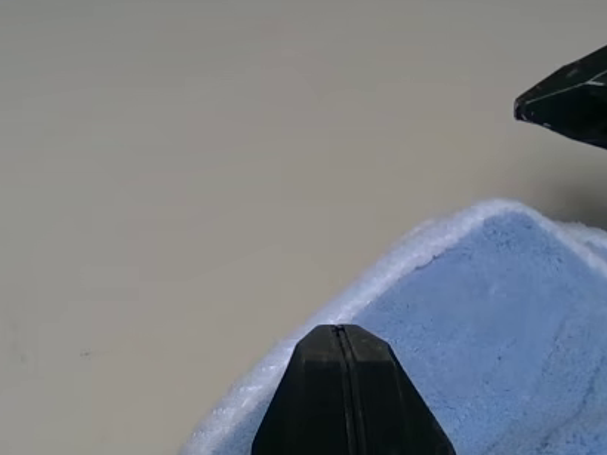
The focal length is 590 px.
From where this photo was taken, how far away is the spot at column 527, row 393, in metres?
0.161 m.

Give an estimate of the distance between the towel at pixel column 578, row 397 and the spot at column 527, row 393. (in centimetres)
1.3 cm.

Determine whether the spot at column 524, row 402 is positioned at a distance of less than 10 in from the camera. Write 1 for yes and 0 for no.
1

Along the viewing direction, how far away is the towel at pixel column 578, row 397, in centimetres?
15.9 cm.

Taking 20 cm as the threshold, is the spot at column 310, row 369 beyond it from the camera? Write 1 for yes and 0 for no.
0

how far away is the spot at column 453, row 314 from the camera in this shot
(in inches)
6.8 in.

